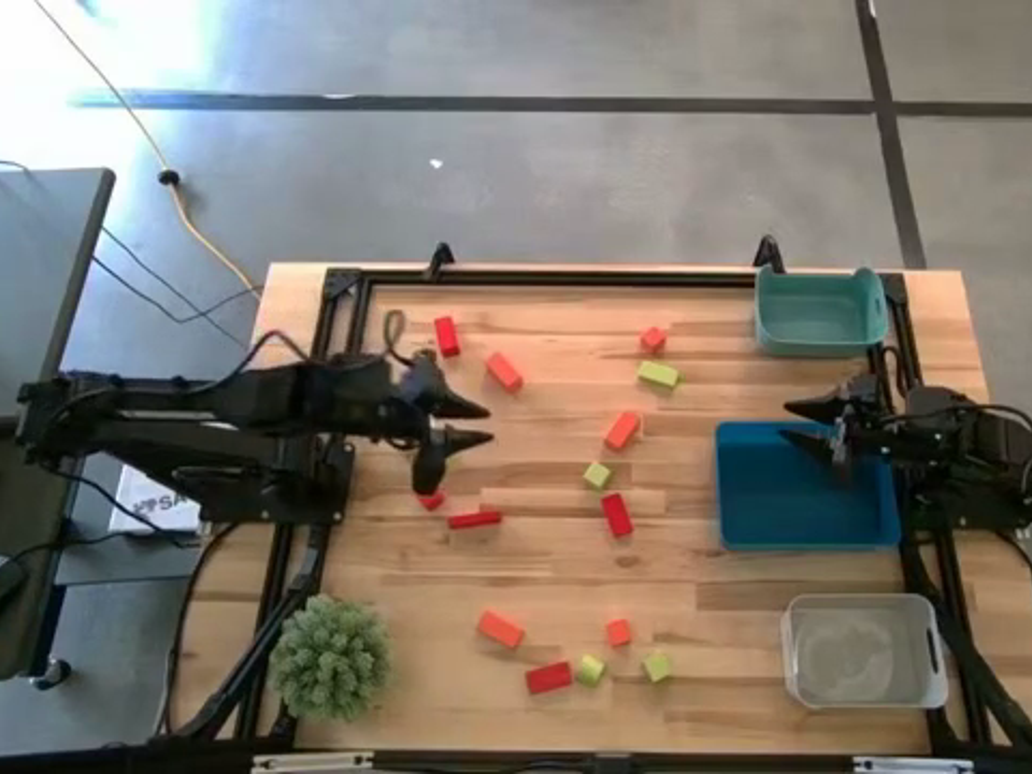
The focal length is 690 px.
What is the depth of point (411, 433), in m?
0.818
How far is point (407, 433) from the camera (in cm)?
81.6
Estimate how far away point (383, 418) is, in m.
0.791
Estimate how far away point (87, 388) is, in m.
0.711
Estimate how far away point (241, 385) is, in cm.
74.6
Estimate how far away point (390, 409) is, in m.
0.795
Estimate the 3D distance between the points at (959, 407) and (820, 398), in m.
0.191
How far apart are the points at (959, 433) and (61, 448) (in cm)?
102.1
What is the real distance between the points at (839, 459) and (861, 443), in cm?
6.7
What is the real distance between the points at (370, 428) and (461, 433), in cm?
10.7
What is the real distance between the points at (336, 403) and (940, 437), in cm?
68.0
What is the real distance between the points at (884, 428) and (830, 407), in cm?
8.9
